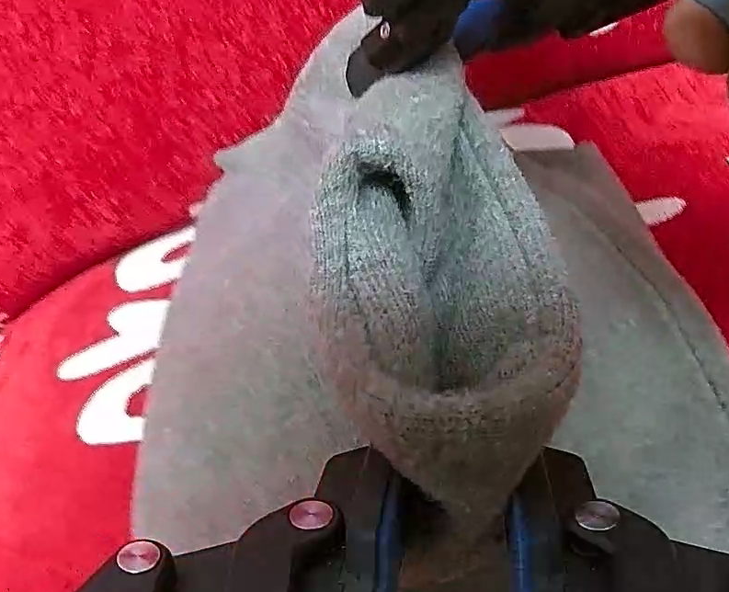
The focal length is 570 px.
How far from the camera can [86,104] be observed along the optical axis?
31.8 centimetres

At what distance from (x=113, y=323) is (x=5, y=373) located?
0.136 meters

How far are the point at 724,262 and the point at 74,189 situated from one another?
1.305ft

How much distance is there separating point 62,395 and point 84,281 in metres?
0.121

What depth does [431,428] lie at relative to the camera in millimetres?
91

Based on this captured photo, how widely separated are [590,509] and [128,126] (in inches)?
13.51

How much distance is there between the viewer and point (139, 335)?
0.339m

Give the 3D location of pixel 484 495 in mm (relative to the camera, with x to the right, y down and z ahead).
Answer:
(20, 35, 94)

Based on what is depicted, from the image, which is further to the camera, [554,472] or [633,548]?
[554,472]

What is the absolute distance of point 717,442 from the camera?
0.501ft

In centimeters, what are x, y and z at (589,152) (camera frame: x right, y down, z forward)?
(12.8, -8.3, 30.0)

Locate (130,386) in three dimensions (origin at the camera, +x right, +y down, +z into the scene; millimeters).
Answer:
(-137, 53, 307)

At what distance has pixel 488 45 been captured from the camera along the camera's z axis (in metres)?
0.170

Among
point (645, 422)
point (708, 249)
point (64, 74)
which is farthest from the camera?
point (64, 74)

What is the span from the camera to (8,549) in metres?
0.258

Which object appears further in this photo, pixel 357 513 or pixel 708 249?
pixel 708 249

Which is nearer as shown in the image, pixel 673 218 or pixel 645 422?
pixel 645 422

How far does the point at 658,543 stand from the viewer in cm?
6.8

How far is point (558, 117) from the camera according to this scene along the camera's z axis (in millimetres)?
350

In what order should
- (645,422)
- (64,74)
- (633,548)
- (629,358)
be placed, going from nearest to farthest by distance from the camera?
1. (633,548)
2. (645,422)
3. (629,358)
4. (64,74)

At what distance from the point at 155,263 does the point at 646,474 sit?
1.147 feet

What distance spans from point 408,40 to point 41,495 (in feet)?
0.994

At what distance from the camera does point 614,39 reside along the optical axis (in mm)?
325
